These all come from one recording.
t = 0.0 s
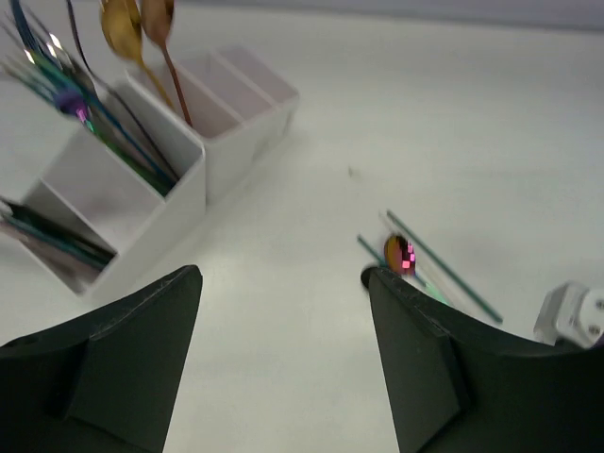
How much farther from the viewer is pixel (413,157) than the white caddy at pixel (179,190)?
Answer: 19.8cm.
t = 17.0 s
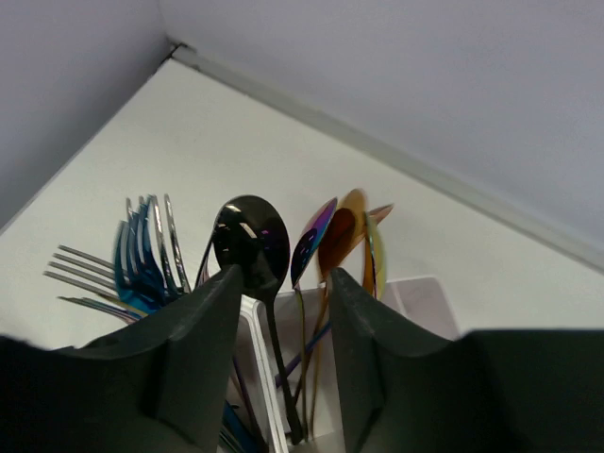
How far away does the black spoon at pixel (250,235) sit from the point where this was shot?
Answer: 17.6cm.
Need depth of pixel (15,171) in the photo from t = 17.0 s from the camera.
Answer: 35.3cm.
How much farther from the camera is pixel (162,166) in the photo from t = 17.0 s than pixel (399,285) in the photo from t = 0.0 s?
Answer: 25.2cm.
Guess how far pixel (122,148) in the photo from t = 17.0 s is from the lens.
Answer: 37.3cm.
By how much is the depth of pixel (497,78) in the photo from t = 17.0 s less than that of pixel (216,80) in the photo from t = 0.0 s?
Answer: 5.2cm.
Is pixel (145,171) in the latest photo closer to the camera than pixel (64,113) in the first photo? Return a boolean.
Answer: False
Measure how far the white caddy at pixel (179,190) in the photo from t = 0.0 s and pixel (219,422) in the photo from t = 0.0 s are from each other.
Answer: 22.1cm.
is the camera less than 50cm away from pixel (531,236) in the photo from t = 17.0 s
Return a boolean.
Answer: True
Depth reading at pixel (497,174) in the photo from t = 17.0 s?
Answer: 38.4cm.
